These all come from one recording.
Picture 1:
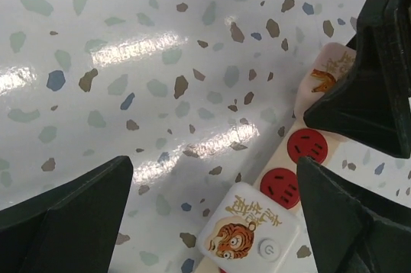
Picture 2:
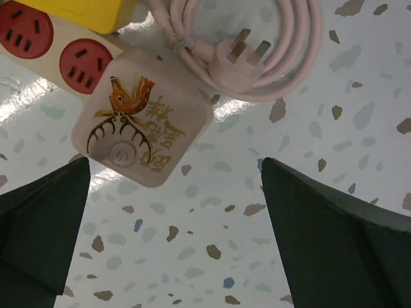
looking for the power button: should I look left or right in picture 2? left
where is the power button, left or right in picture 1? right
